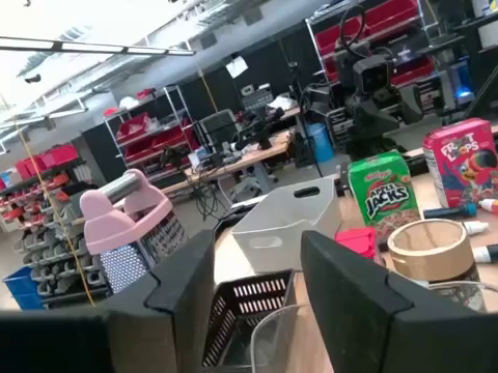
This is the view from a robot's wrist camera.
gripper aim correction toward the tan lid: 15.3 cm right, 8.0 cm down
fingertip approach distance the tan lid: 12.1 cm
